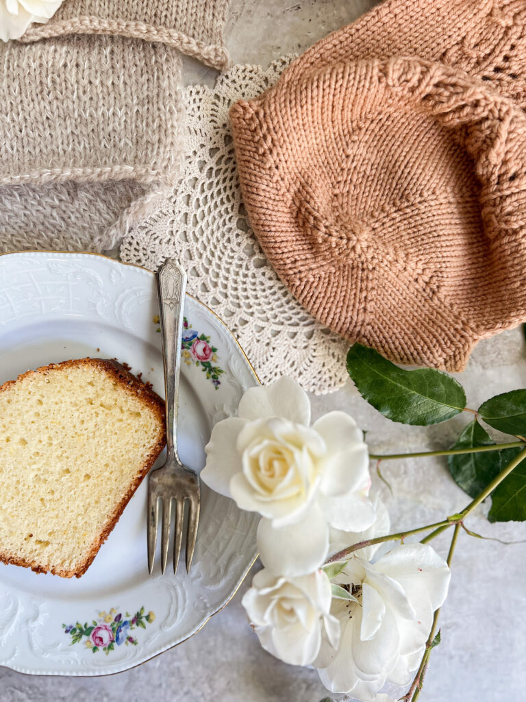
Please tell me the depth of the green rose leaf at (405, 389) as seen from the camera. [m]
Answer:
0.342 m
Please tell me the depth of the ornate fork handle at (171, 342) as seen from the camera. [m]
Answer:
0.358 m
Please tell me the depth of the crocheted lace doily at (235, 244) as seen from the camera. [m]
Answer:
0.381 m
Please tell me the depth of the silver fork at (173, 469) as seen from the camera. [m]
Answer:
0.367 m
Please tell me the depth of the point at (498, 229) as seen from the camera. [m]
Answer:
0.358 m
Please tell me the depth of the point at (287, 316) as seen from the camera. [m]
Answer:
0.386 m
